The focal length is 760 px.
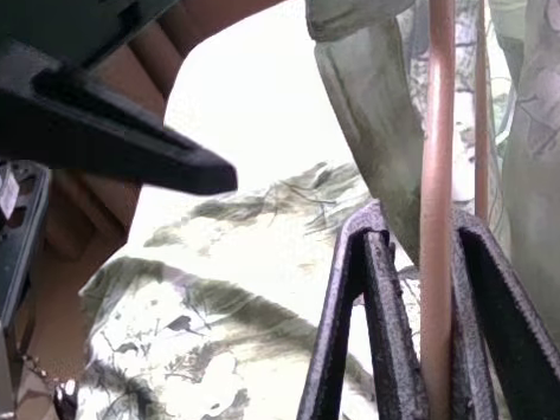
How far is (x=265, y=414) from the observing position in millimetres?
426

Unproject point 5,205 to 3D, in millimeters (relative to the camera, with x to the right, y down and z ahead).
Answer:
(-255, -3, 743)

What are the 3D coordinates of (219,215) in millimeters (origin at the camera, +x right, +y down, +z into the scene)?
(-44, 5, 583)

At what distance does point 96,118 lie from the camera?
0.678 feet

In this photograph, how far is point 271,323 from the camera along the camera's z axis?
48.1cm

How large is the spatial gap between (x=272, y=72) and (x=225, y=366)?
340 millimetres

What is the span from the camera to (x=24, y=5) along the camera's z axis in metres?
0.23

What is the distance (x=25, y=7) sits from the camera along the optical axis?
8.92 inches

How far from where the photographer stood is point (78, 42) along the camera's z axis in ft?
0.81

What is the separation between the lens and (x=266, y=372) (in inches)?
17.72

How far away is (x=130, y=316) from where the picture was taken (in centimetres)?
56.3

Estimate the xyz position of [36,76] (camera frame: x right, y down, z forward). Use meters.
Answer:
(-0.065, -0.036, 0.214)

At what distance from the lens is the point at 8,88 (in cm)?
21.3
